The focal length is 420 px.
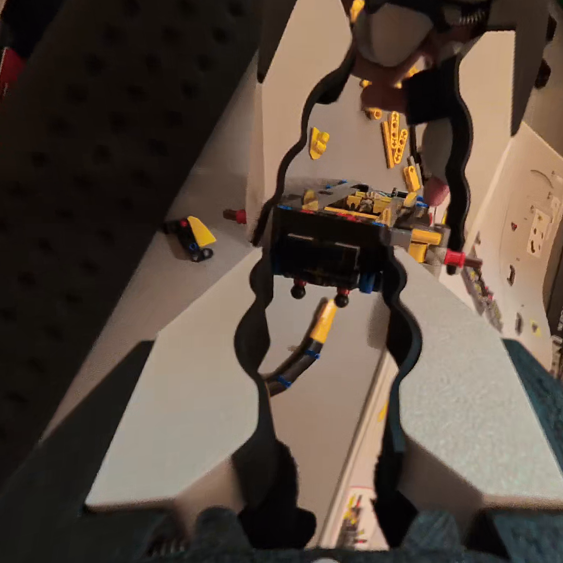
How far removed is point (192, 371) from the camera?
87mm

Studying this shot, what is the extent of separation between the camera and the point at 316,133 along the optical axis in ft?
1.112

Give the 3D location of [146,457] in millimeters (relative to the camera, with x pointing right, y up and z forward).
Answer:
(-21, -29, 71)

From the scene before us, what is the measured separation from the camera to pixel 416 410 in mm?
73

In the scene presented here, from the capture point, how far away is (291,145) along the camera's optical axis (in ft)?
0.568

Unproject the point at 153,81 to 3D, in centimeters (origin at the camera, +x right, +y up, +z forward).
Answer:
(-7.5, 12.3, 27.6)

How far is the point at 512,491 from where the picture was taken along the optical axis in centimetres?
5.8

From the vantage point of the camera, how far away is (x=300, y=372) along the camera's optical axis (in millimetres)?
349

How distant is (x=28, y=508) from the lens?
2.59 inches

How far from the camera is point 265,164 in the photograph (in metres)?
0.176

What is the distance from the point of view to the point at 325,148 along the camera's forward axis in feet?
1.120

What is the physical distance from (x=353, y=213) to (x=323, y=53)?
0.210 feet

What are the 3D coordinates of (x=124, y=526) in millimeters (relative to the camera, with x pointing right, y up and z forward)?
(-21, -35, 62)
